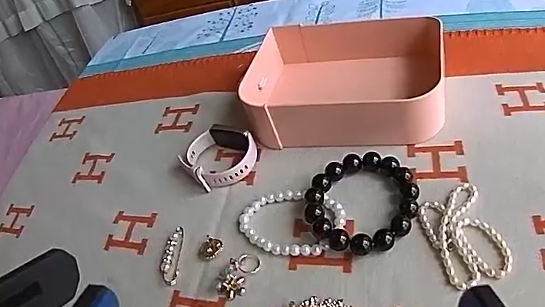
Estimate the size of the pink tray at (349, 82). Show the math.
True size ~ 19.0 cm
Edge pixels: (238, 88), (444, 79)
Size in the image = sqrt((444 - 238)**2 + (88 - 79)**2) = 206 px
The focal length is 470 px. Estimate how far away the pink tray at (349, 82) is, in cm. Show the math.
Distance from the camera = focal length * true size / size in the image = 470 * 19.0 / 206 = 43.3 cm
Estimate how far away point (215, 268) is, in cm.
34.4
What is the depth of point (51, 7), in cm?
136.8
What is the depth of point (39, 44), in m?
1.48
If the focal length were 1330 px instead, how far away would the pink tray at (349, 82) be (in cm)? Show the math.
Distance from the camera = focal length * true size / size in the image = 1330 * 19.0 / 206 = 122.7 cm
